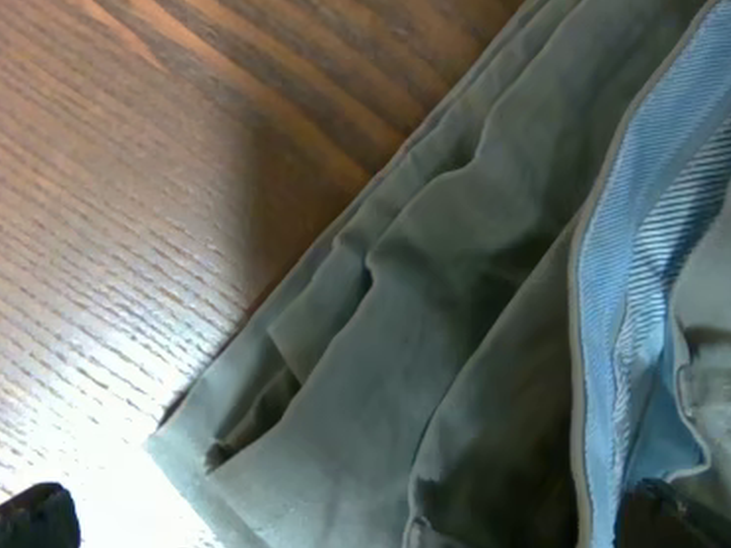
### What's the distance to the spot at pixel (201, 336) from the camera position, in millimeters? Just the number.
171

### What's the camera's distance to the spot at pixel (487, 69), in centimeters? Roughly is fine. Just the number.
17

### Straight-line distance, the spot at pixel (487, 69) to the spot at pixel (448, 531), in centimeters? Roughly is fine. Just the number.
13

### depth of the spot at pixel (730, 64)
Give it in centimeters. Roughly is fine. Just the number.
16

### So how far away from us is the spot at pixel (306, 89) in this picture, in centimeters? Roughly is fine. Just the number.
17

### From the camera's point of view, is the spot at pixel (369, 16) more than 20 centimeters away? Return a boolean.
False

